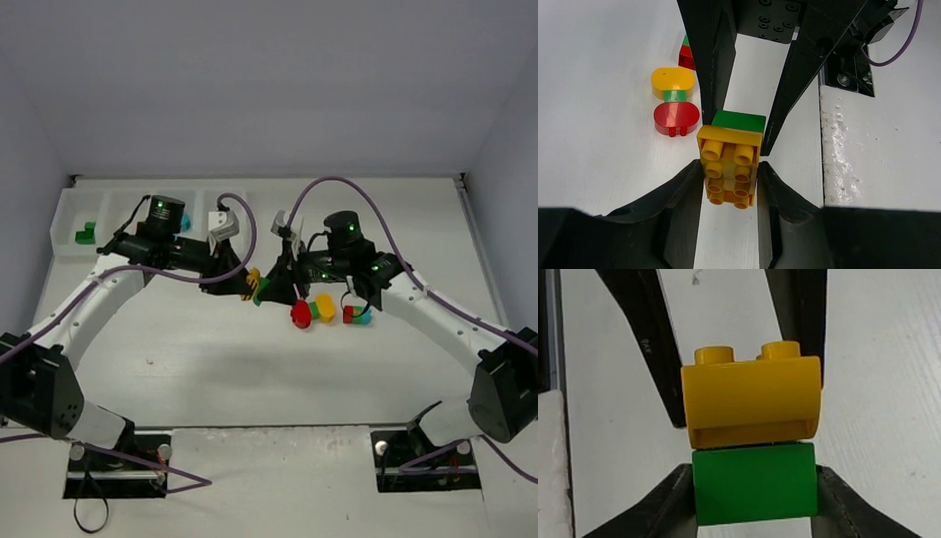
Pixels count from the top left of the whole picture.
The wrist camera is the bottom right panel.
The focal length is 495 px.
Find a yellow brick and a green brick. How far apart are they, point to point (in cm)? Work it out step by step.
Yellow brick: at (752, 397), depth ≈ 11.4 cm
Green brick: at (756, 482), depth ≈ 12.5 cm
Offset in the image plane ≈ 2.1 cm
Depth offset = 12.5 - 11.4 = 1.1 cm
Total distance = √(offset in the image plane² + depth offset²) = √(2.1² + 1.1²) = 2.4 cm
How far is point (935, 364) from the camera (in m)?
0.35
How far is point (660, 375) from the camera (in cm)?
12.8
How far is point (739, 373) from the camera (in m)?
0.11
